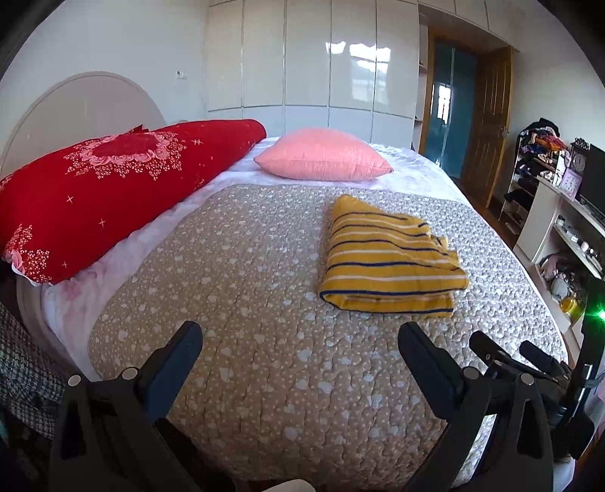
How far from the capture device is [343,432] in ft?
0.637

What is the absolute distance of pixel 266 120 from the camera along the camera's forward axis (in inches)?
80.02

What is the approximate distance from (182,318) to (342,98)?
2.262 m

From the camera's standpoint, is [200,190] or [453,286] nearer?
[453,286]

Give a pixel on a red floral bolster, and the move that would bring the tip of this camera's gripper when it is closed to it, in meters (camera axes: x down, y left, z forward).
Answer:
(114, 186), offset (-0.191, 0.423, 0.256)

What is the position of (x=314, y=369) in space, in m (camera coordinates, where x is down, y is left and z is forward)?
(0.134, -0.017, 0.250)

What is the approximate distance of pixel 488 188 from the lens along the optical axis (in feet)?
6.379

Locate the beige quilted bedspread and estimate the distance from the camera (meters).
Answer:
(265, 303), 0.331 meters

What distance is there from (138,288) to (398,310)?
16.62 inches

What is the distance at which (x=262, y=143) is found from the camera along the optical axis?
1.288 meters

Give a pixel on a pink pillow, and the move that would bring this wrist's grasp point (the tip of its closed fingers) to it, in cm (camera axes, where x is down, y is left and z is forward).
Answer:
(325, 159), offset (-32.2, -7.7, 52.9)

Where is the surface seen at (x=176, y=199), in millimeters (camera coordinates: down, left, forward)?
(-159, 357, 588)

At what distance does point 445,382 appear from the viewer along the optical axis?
6.1cm

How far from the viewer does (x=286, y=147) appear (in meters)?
0.668

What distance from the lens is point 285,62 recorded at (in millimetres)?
1635

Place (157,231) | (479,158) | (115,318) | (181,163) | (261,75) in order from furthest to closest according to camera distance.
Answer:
(479,158) → (261,75) → (181,163) → (157,231) → (115,318)

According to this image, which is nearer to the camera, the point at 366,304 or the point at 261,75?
the point at 366,304

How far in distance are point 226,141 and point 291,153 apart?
31.5cm

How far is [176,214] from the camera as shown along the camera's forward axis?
1.861 ft

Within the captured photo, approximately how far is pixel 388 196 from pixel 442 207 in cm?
18.4
